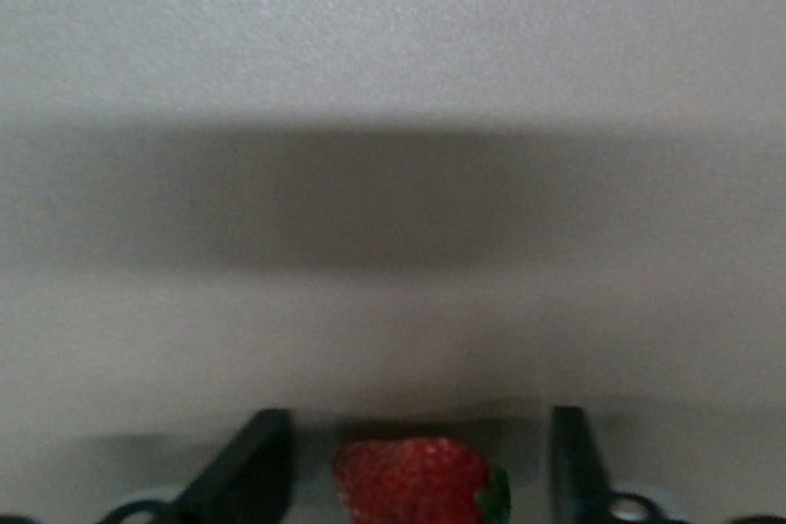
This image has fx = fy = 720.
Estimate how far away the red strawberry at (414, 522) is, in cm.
13.6
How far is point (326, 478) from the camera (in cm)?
14.9
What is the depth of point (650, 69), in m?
0.14
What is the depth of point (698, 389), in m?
0.16
